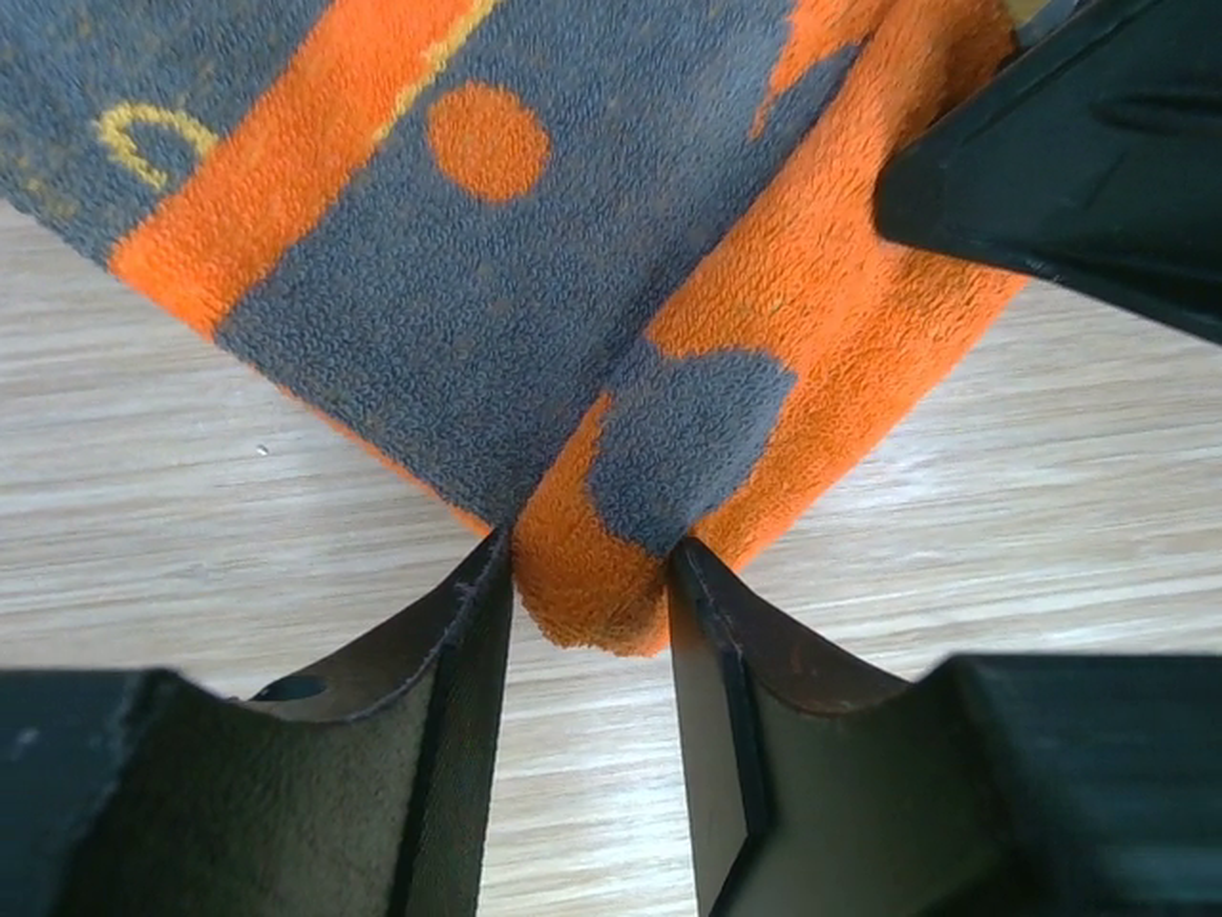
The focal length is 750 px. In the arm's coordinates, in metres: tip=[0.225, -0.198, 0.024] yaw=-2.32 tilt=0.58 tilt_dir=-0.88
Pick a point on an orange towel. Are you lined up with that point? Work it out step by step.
Orange towel: pixel (478, 287)
Going straight down, the gripper lands at: (595, 554)
Gap right in the image ≈ -0.021 m
Gap up in the image ≈ 0.052 m
Image right, in the arm's axes = (cos(yaw), sin(yaw)) = (cos(-2.32), sin(-2.32)) = (-0.681, -0.732)
Image up, in the arm's axes = (-sin(yaw), cos(yaw)) = (0.732, -0.681)
Move = gap right * image right + gap up * image up = -0.021 * (-0.681, -0.732) + 0.052 * (0.732, -0.681) = (0.052, -0.020) m
Goal = tip + move = (0.225, -0.198) + (0.052, -0.020) = (0.277, -0.218) m
Distance to move = sqrt(0.052^2 + (-0.020)^2) = 0.056 m
Lined up (within 0.02 m)? 0.056 >= 0.02, so no
